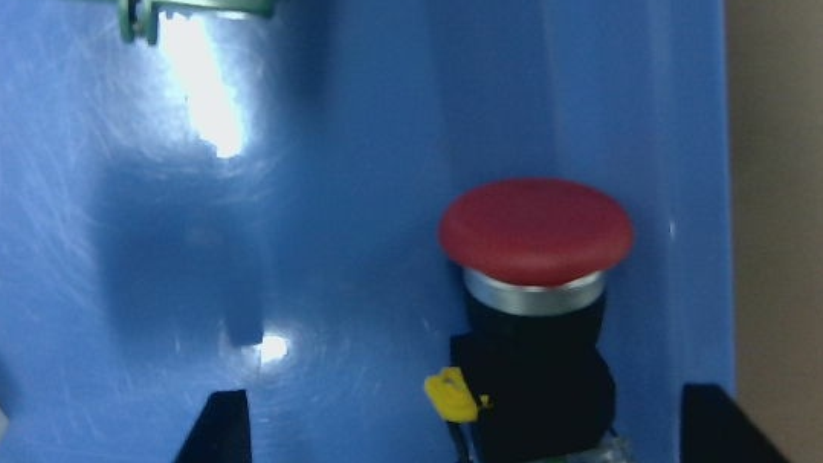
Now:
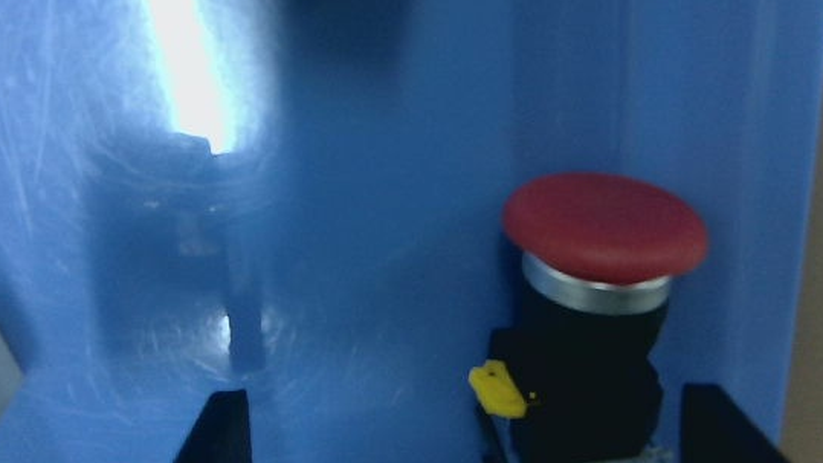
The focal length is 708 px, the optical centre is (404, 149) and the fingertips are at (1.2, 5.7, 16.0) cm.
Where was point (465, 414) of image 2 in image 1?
[436, 421]
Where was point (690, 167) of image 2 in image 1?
[615, 164]
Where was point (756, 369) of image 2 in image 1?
[703, 350]
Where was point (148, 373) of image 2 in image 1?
[128, 409]
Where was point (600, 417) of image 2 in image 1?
[553, 414]
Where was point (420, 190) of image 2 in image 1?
[364, 209]
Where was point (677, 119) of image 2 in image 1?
[597, 119]
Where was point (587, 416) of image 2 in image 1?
[539, 413]
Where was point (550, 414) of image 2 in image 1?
[504, 415]
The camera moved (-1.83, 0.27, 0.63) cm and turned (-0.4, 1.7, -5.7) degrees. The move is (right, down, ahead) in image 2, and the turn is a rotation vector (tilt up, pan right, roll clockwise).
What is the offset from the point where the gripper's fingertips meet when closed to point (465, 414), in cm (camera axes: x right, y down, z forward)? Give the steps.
Same point in image 1: (436, 421)
Lens distortion: small
With the camera's turn undone = (436, 421) rotated by (0.4, -1.7, 5.7) degrees = (388, 416)
Parallax in x = 388 - 465 = -77 px
Pixels from centre = 388 - 404 = -16 px
Depth = (focal length · move right - pixels from centre · move ahead) / parallax = (708 · (-1.83) - (-16) · 0.63) / (-77) = (-1295.64 - (-10.08)) / (-77) = -1285.56 / (-77) = 16.7 cm
Right of the camera = (x - centre x) · depth / focal length = (465 - 404) · 16.7 / 708 = 1.4 cm
Down from the camera = (y - centre y) · depth / focal length = (414 - 149) · 16.7 / 708 = 6.3 cm
Offset = (right, down, depth) - fingertips = (1.4, 6.3, 16.7) - (1.2, 5.7, 16.0) = (0.2, 0.6, 0.7) cm
If I closed now, would that point be between the fingertips? maybe
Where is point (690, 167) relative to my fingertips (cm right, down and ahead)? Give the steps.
Same point in image 1: (615, 164)
Lens distortion: small
With the camera's turn undone = (615, 164) rotated by (0.4, -1.7, 5.7) degrees = (590, 179)
Parallax in x = 590 - 690 = -100 px
Pixels from centre = 590 - 404 = 186 px
Depth = (focal length · move right - pixels from centre · move ahead) / parallax = (708 · (-1.83) - 186 · 0.63) / (-100) = (-1295.64 - 117.18) / (-100) = -1412.82 / (-100) = 14.1 cm
Right of the camera = (x - centre x) · depth / focal length = (690 - 404) · 14.1 / 708 = 5.7 cm
Down from the camera = (y - centre y) · depth / focal length = (167 - 149) · 14.1 / 708 = 0.4 cm
Offset = (right, down, depth) - fingertips = (5.7, 0.4, 14.1) - (1.2, 5.7, 16.0) = (4.5, -5.3, -1.9) cm
If I closed now, would that point be between the fingertips? no
